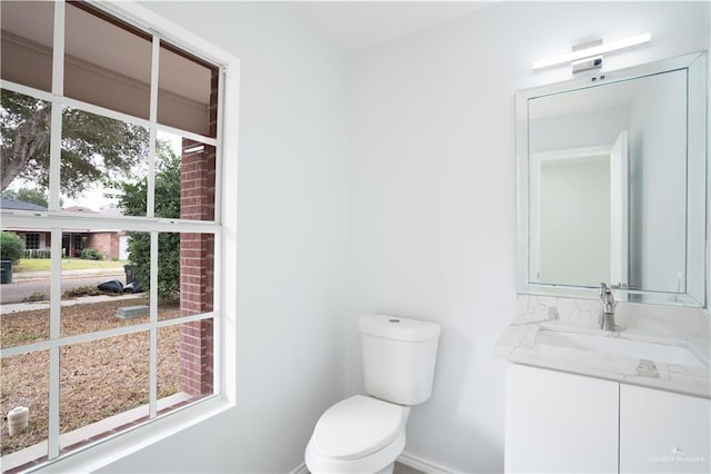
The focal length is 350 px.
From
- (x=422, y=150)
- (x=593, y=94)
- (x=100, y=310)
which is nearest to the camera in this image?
(x=100, y=310)

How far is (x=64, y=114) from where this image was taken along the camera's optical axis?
119cm

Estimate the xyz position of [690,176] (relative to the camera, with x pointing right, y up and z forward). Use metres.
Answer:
(1.35, 0.24, 1.42)

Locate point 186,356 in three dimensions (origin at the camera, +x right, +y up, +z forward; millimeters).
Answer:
(-752, -530, 1565)

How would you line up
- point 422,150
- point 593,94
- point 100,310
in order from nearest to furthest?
point 100,310, point 593,94, point 422,150

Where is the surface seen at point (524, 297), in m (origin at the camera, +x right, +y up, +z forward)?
(0.83, -0.30, 1.73)

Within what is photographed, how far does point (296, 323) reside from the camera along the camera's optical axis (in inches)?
75.9

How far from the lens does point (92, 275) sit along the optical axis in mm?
1272

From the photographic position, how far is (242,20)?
64.1 inches

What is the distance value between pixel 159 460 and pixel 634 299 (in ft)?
6.64

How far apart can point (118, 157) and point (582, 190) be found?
6.51 feet

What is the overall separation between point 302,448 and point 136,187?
1.58 meters

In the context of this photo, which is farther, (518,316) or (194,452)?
(518,316)

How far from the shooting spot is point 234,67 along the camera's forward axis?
1635 mm

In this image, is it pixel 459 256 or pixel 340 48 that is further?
pixel 340 48

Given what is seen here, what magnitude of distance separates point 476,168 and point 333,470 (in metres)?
1.54

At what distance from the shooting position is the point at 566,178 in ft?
5.53

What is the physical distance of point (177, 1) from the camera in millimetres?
1370

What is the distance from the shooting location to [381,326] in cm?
188

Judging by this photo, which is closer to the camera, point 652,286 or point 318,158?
point 652,286

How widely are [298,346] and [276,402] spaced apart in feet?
0.96

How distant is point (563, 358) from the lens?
46.7 inches

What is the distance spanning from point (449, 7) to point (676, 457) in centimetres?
209
